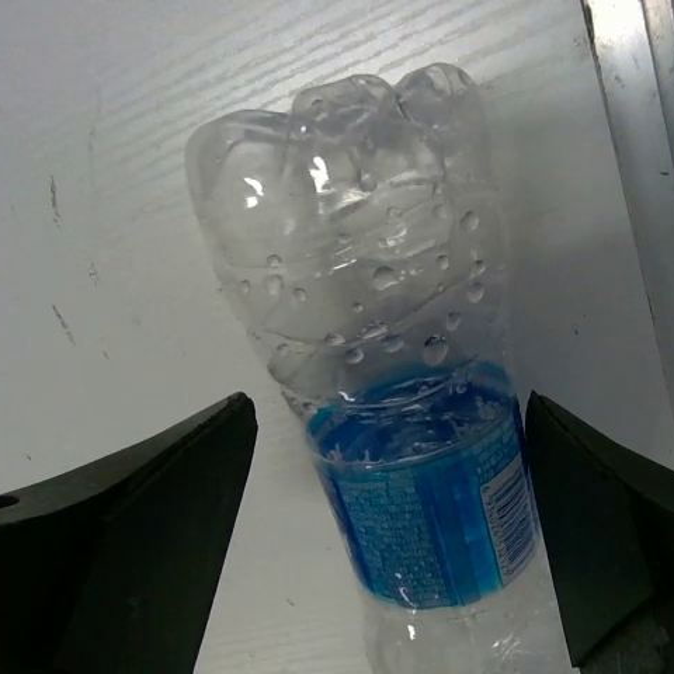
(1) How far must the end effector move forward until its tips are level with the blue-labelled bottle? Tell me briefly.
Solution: 3.1 cm more.
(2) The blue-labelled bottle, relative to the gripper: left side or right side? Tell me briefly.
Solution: Should be left.
